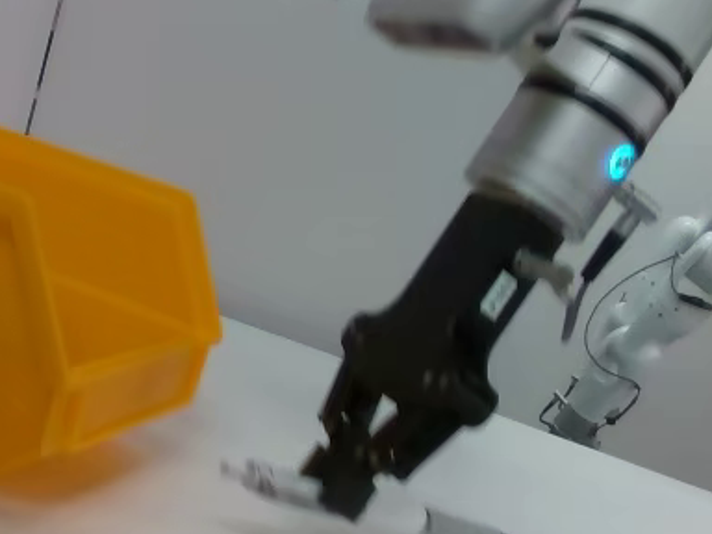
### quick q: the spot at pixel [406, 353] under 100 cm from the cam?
yes

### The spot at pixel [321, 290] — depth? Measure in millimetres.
849

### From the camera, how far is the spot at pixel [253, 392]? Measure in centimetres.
66.8

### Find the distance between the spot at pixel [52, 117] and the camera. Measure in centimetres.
85.0

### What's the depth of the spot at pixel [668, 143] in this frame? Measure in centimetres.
219.9

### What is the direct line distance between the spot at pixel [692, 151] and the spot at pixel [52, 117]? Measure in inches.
63.3

